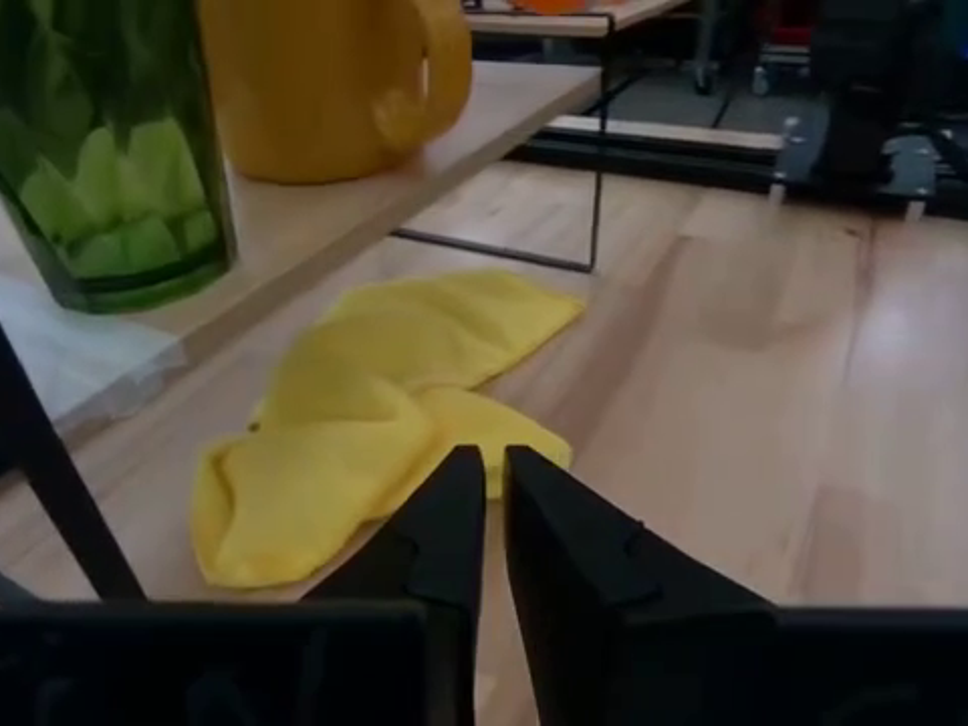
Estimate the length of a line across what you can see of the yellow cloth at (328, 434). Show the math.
Actual span ≈ 23.3 cm
Opposite edges: (194, 492), (545, 342)
Span in the image = √((545 - 194)² + (492 - 342)²) = 382 px
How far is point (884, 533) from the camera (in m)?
0.297
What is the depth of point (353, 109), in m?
0.265
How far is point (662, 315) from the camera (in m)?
0.457
